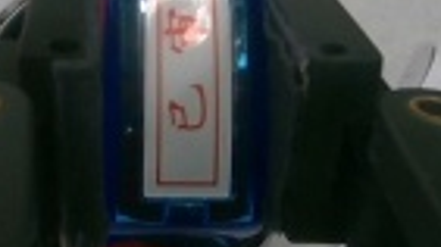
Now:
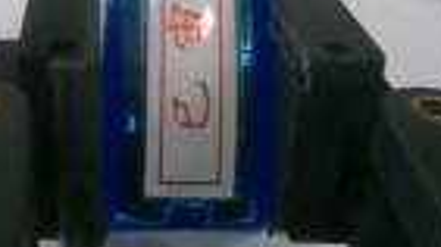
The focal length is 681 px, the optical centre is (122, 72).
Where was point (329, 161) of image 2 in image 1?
on the gripper
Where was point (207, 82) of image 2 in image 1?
moved
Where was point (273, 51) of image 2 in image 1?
on the gripper
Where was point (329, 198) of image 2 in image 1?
on the gripper
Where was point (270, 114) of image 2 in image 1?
on the gripper
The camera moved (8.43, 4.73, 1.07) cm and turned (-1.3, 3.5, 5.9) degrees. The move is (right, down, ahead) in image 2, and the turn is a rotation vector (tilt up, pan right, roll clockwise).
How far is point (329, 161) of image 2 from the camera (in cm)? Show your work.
Match in image 1: it moves with the camera, so can't triangulate
Depth ~ 8.6 cm
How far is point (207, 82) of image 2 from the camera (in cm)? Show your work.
Match in image 1: it moved, so can't triangulate
Depth ~ 9.3 cm
